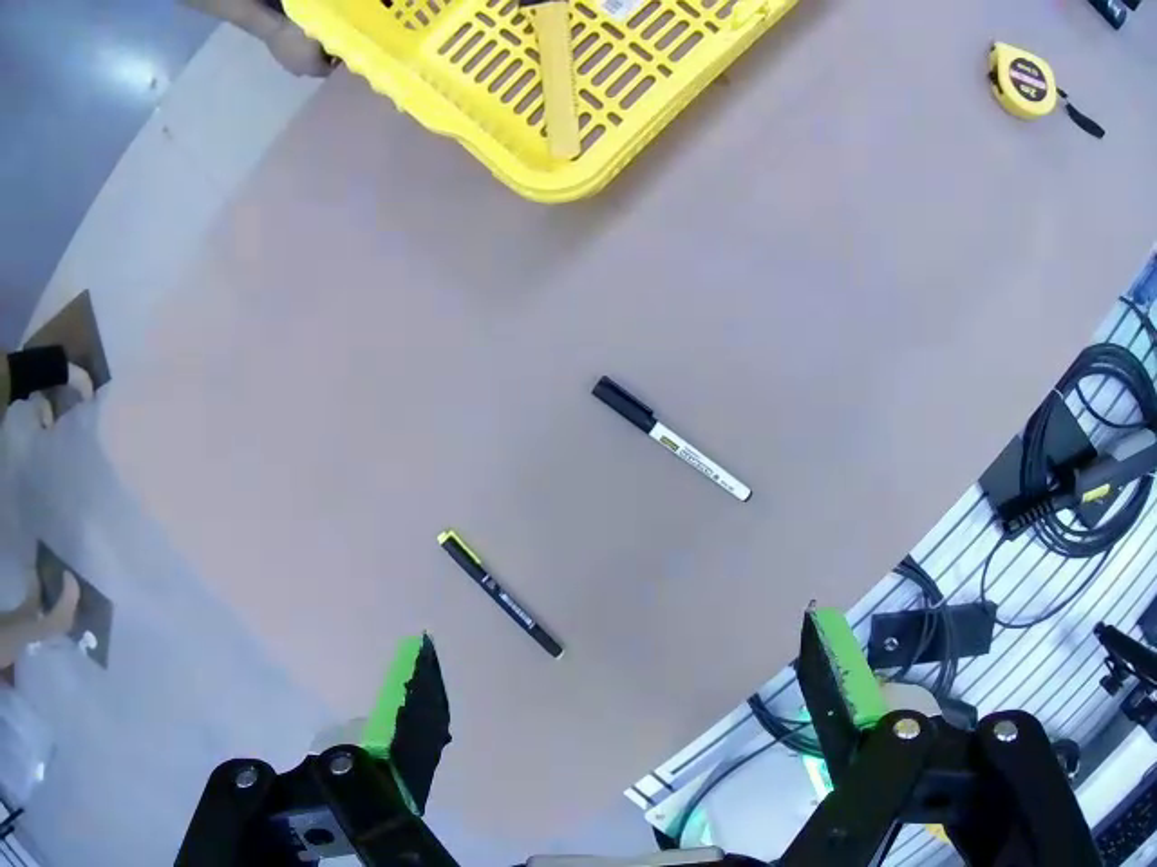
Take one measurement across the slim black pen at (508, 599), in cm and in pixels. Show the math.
True size ≈ 13.4 cm
Endpoints: (442, 533), (561, 652)
Size in pixels = √((561 − 442)² + (652 − 533)²) = 168 px
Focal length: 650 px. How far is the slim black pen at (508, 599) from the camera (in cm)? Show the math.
Distance from the camera = focal length × true size / size in pixels = 650 × 13.4 / 168 = 51.8 cm
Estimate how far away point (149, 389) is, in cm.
50.1
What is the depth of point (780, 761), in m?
0.64
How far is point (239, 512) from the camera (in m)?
0.51
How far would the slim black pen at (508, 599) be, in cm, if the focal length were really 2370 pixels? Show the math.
Distance from the camera = focal length × true size / size in pixels = 2370 × 13.4 / 168 = 189.0 cm
